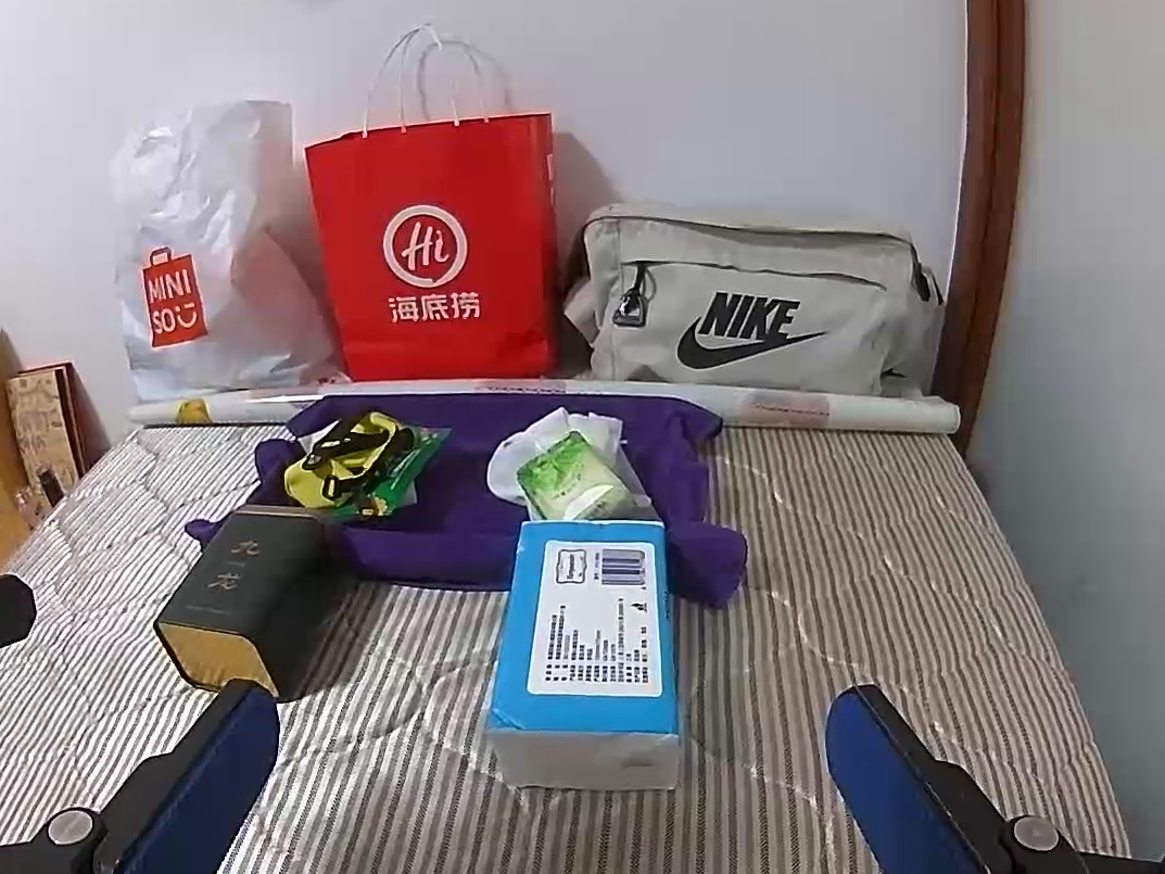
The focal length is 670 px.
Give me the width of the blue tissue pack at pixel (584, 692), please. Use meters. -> Best guess: 0.088 m.
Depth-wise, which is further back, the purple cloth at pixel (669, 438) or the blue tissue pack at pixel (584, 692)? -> I'd go with the purple cloth.
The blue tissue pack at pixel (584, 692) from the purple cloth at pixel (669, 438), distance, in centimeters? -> About 29.0 cm apart.
